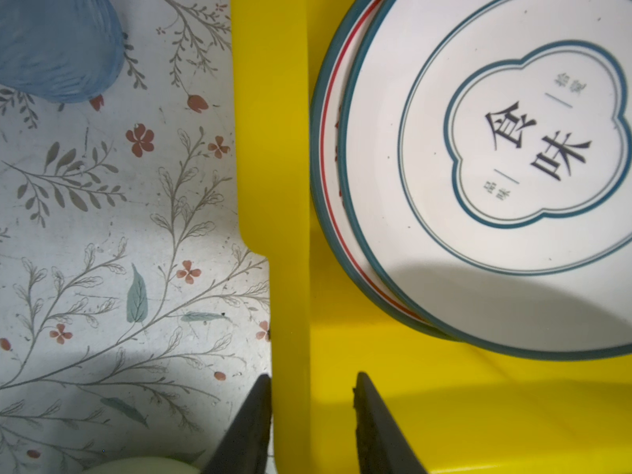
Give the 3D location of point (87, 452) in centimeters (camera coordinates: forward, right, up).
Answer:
(17.4, -15.3, -13.4)

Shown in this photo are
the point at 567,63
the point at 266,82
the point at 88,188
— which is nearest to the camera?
the point at 266,82

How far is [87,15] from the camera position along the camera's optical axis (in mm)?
121

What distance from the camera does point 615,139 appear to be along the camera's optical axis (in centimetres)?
12.7

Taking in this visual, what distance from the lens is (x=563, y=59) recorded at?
0.408ft

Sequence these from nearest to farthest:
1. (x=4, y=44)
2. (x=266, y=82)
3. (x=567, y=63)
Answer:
(x=266, y=82) → (x=4, y=44) → (x=567, y=63)

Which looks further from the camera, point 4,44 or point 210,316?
point 210,316

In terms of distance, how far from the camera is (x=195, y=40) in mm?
155

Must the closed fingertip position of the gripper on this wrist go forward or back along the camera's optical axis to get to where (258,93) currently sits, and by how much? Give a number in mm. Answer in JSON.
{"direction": "back", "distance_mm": 23}

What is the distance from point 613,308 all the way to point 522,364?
46 millimetres

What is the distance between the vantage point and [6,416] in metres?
0.166

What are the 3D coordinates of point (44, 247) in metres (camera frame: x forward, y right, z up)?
(0.158, -0.165, -0.006)

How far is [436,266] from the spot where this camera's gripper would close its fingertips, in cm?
8.8

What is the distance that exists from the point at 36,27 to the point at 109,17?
0.047m

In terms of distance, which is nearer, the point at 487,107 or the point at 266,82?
the point at 266,82

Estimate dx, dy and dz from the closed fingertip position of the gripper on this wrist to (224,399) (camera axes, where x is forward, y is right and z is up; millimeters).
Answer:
(86, -60, -52)

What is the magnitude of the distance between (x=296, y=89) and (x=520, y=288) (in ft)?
0.467

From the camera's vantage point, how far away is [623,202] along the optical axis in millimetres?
130

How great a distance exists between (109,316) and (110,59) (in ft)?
0.463

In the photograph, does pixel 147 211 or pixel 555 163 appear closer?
pixel 555 163

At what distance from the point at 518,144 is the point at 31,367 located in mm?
307

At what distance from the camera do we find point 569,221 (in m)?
0.133

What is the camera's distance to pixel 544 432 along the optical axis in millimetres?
99

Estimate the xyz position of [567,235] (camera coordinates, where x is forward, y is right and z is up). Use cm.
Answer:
(13.4, 12.4, 0.1)

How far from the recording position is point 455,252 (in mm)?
141

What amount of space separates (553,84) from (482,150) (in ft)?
0.129

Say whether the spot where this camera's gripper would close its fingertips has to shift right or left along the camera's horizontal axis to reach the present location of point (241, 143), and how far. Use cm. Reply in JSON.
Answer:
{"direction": "left", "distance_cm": 1.7}
